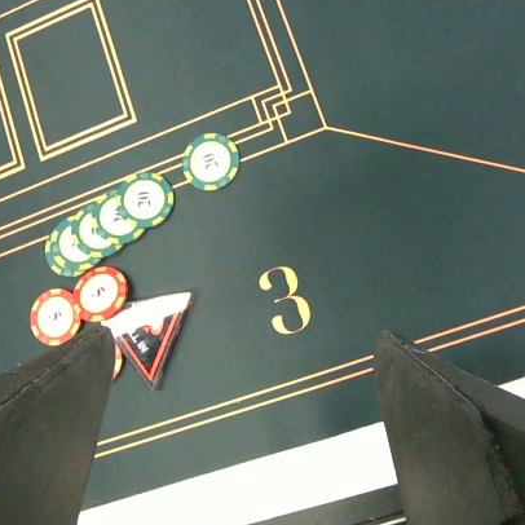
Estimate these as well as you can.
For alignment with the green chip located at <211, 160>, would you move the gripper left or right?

left

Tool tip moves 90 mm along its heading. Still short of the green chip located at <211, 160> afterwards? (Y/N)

Y

